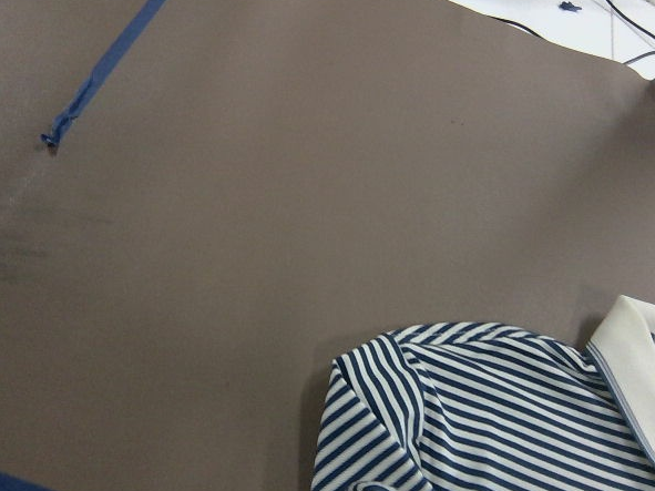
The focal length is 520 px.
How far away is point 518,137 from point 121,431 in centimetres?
29.9

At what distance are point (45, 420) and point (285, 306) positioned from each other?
0.115 metres

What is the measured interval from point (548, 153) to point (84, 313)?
0.993ft

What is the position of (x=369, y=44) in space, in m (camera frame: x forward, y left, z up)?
(0.368, -0.030, 0.142)

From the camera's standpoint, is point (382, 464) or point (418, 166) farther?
point (418, 166)

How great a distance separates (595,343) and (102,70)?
1.056 ft

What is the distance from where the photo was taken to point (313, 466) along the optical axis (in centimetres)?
22.9

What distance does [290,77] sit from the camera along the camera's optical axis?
1.104ft

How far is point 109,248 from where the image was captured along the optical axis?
0.257 meters

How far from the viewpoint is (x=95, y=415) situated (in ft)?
0.723

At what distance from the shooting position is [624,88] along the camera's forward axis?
1.329 ft

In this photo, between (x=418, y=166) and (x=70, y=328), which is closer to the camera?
(x=70, y=328)

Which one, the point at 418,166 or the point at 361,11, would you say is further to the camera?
the point at 361,11

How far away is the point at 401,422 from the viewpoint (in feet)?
0.757

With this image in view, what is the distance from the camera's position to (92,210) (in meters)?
0.265

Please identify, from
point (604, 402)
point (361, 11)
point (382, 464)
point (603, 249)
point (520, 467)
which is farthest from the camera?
point (361, 11)

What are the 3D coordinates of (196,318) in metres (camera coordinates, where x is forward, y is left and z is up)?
(0.249, 0.063, -0.035)

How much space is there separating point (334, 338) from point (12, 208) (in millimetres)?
171

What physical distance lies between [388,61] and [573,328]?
214mm

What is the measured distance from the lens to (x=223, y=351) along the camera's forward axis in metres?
0.244

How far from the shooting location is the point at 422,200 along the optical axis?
1.024 feet

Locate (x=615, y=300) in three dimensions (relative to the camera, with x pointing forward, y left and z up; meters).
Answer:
(0.308, -0.174, -0.033)

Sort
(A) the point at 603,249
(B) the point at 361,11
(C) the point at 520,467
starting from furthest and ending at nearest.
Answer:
(B) the point at 361,11 > (A) the point at 603,249 > (C) the point at 520,467
